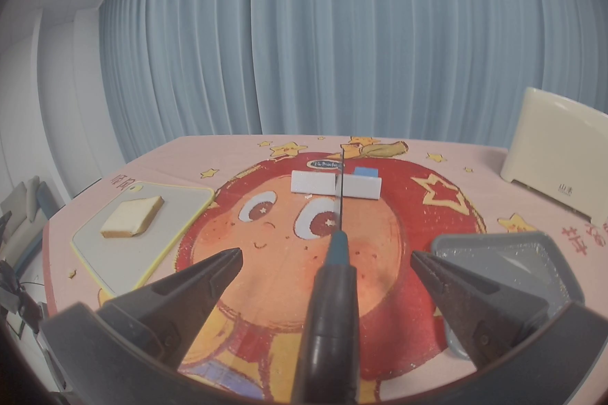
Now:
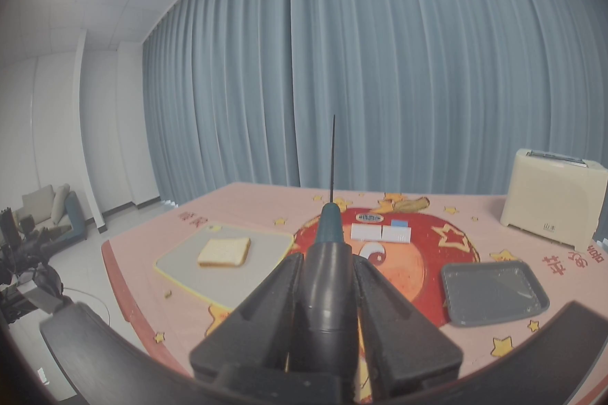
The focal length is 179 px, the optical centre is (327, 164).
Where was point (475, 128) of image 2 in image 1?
[460, 76]
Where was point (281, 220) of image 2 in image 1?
[210, 172]
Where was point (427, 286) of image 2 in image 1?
[406, 273]
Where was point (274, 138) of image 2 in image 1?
[232, 86]
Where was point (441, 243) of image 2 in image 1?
[427, 200]
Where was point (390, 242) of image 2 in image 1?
[350, 197]
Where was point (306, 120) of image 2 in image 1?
[266, 62]
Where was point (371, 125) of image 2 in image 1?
[341, 65]
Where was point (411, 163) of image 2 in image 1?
[386, 110]
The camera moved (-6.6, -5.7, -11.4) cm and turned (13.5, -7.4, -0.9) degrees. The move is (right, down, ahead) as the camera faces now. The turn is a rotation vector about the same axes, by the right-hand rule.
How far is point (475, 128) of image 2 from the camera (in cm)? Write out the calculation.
In image 1: (460, 76)
Lens distortion: too large to triangulate
Depth ≈ 78.1 cm
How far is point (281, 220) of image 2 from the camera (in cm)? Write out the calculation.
In image 1: (210, 172)
Lens distortion: too large to triangulate
Depth ≈ 43.1 cm
